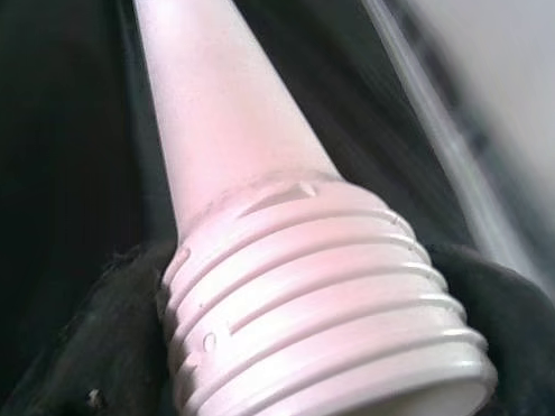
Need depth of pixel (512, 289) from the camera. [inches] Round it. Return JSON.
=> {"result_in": 3}
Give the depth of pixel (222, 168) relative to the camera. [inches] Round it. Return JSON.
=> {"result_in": 4}
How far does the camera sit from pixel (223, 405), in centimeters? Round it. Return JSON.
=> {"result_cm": 6}
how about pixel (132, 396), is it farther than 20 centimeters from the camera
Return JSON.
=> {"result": false}
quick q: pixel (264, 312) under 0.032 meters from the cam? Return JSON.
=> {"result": false}
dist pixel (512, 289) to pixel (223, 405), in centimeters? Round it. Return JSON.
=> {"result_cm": 5}
